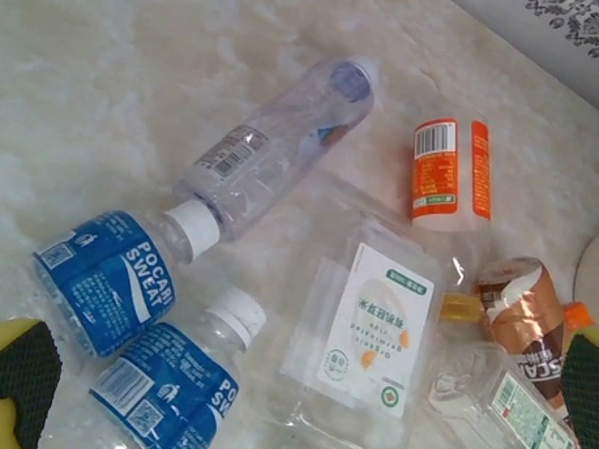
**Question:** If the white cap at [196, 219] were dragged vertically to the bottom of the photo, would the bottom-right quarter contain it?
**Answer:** no

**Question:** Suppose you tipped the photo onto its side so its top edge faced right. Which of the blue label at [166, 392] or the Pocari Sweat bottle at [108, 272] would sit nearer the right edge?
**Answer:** the Pocari Sweat bottle

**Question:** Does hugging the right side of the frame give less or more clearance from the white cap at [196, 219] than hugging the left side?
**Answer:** more

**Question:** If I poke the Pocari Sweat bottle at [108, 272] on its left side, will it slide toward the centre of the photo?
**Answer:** yes

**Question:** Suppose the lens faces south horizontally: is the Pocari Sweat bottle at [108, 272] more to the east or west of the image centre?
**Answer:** east

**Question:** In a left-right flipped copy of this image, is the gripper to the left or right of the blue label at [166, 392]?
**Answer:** left

